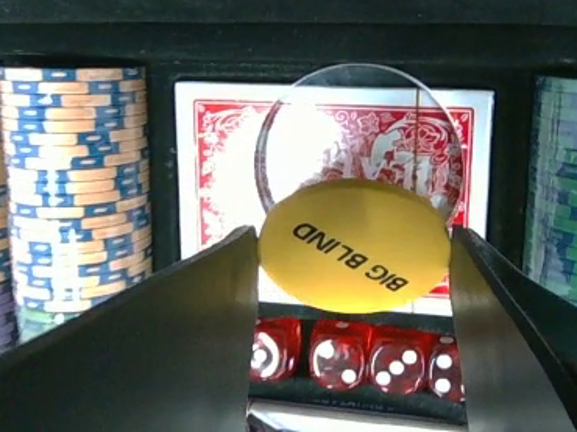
Measured in 3D, the distance from point [251, 345] to point [336, 357] is 65 millimetres.
Seen from the camera, point [251, 345] lies at a depth of 128 millimetres.
Point [449, 197] is at a depth of 162 millimetres.
Of point [474, 80] and point [336, 357], the camera is farther from point [336, 357].
Point [117, 253] is at a depth of 182 millimetres.
